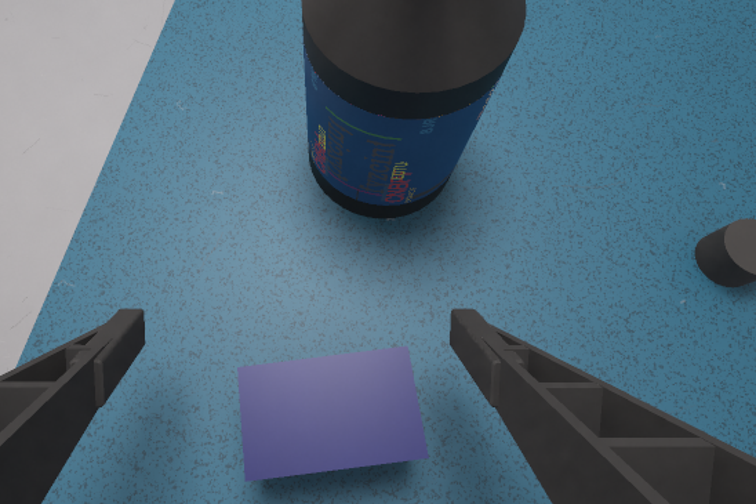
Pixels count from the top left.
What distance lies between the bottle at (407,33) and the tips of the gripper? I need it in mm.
86 mm
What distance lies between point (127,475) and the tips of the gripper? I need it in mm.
92 mm
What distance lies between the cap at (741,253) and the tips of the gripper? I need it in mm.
167 mm
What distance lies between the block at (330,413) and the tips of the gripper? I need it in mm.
29 mm
